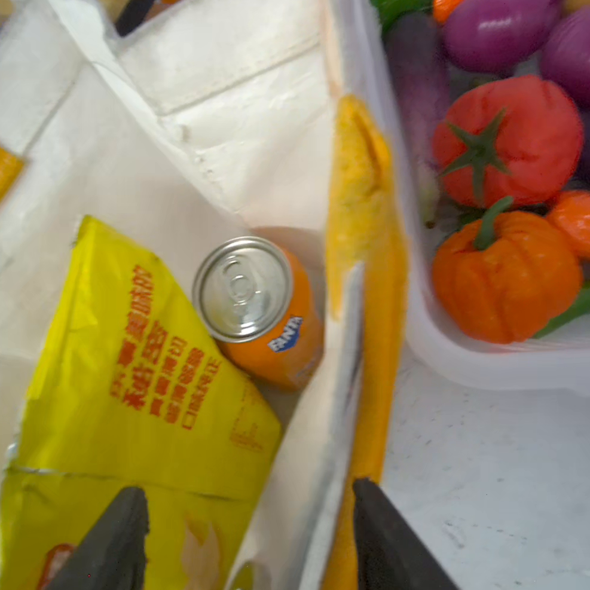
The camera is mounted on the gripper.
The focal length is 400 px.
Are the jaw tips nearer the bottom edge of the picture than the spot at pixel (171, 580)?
No.
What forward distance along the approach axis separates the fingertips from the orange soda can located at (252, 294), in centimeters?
Estimated 11.6 centimeters.
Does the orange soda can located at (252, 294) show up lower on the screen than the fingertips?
No.
